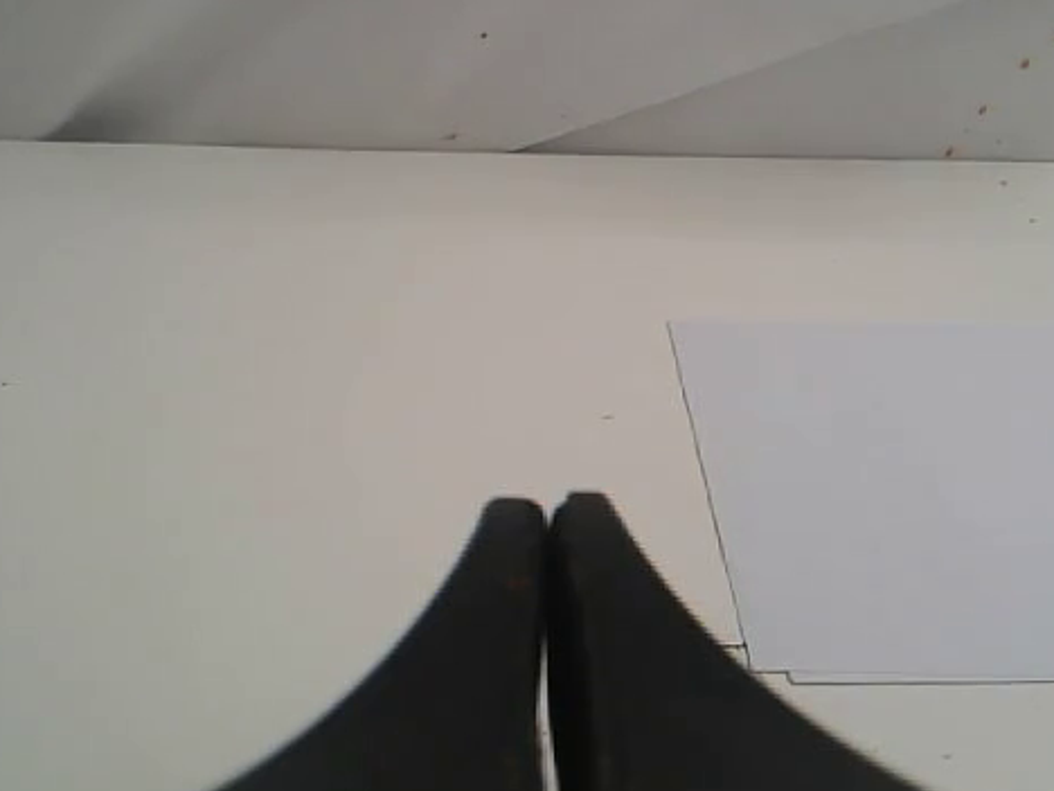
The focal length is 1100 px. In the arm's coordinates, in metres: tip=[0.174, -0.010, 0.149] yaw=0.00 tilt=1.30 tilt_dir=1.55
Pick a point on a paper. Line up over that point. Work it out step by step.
Paper: at (985, 503)
Going straight down, the gripper lands: below the image
Offset right in the image ≈ 0.185 m
Offset up in the image ≈ 0.231 m
Image right, in the arm's axes = (cos(yaw), sin(yaw)) = (cos(0.00), sin(0.00)) = (1.000, 0.000)
Image up, in the arm's axes = (-sin(yaw), cos(yaw)) = (0.000, 1.000)
Move = offset right · image right + offset up · image up = 0.185 · (1.000, 0.000) + 0.231 · (0.000, 1.000) = (0.185, 0.231) m
Goal = tip + move = (0.174, -0.010) + (0.185, 0.231) = (0.359, 0.221) m
Distance to move = √(0.185² + 0.231²) = 0.296 m
Lined up to begin with (within 0.02 m)? 0.296 ≥ 0.02, so no
